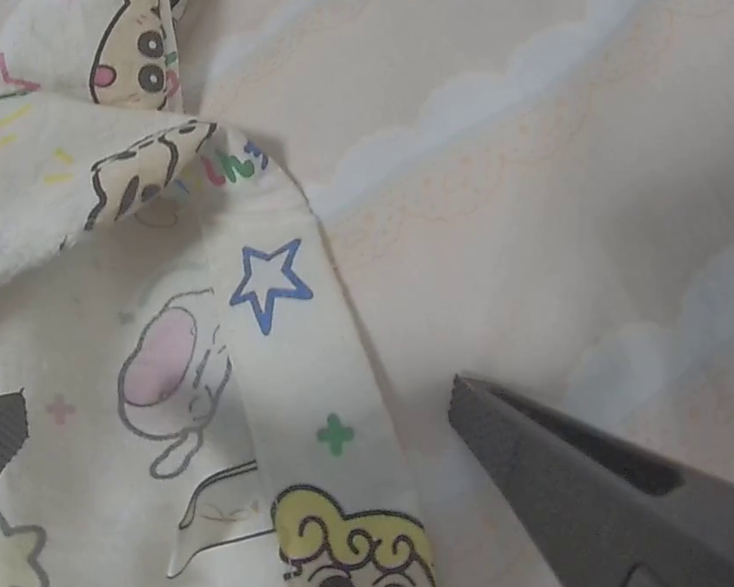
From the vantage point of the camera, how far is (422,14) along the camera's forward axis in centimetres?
12.5

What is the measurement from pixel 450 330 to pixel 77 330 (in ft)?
0.309

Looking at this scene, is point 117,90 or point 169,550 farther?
point 117,90

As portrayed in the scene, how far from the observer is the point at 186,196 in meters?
0.121

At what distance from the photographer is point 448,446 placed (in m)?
0.097

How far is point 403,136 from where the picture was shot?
11.5 centimetres

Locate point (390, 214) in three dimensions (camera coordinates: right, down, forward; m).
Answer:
(0.006, -0.019, 0.111)

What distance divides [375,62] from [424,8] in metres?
0.025

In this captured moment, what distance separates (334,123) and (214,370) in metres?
0.075

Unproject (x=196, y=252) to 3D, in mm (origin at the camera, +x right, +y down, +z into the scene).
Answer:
(-47, -10, 121)

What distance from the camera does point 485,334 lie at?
0.097 metres

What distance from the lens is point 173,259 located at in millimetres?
120

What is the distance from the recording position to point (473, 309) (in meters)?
0.099

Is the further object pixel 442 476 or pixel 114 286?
pixel 114 286

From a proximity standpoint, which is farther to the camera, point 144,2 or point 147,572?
point 144,2

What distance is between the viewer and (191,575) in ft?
0.301

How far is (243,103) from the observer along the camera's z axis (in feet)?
0.447

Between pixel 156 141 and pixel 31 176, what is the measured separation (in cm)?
3.9

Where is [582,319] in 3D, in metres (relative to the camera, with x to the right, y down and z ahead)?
(0.043, 0.006, 0.092)

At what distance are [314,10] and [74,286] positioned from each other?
4.87 inches

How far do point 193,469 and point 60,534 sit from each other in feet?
0.115
